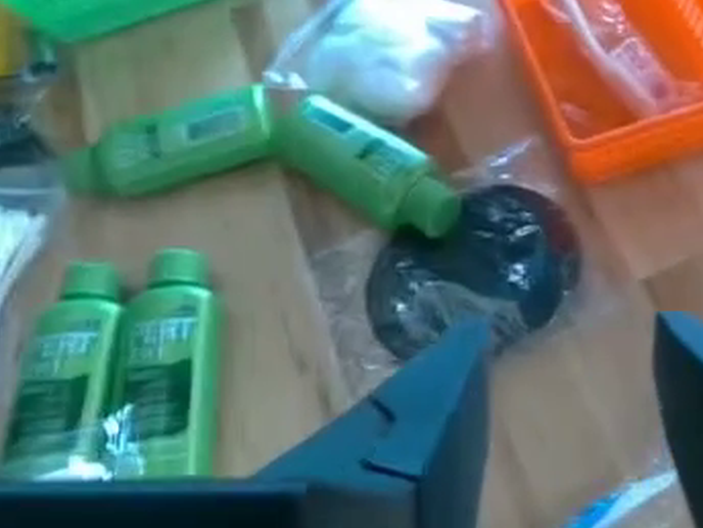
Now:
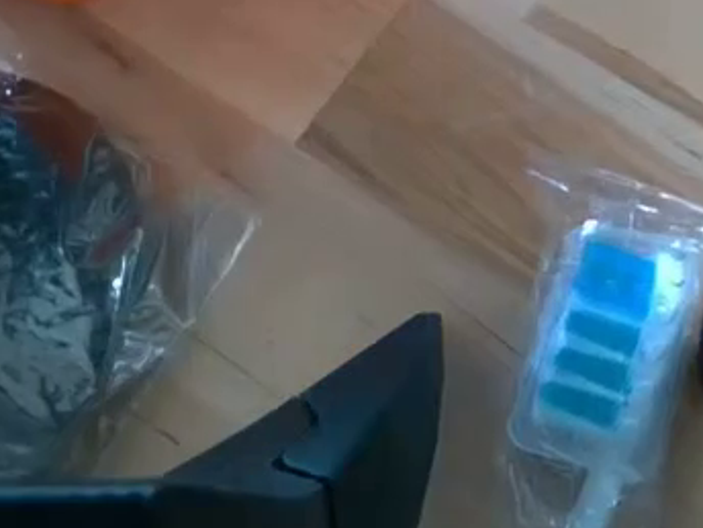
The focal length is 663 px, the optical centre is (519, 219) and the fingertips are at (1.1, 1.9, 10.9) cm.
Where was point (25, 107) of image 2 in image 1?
[555, 217]
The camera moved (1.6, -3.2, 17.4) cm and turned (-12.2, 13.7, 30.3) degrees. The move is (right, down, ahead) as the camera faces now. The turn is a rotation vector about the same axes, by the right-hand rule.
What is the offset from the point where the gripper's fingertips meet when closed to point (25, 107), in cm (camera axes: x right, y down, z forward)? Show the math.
Same point in image 1: (555, 217)
Lens distortion: small
With the camera's turn undone = (555, 217) rotated by (12.2, -13.7, -30.3) degrees = (357, 102)
Parallax in x = 357 - 25 = 332 px
Pixels from centre = 357 - 519 = -162 px
Depth = (focal length * move right - pixels from centre * move ahead) / parallax = (663 * 1.6 - (-162) * 17.4) / 332 = (1060.8 - (-2818.8)) / 332 = 3879.6 / 332 = 11.7 cm
Right of the camera ≈ -8.9 cm
Down from the camera ≈ -2.0 cm
Offset = (right, down, depth) - fingertips = (-8.9, -2.0, 11.7) - (1.1, 1.9, 10.9) = (-10.0, -3.9, 0.8) cm
If I closed now, would that point be between the fingertips? no
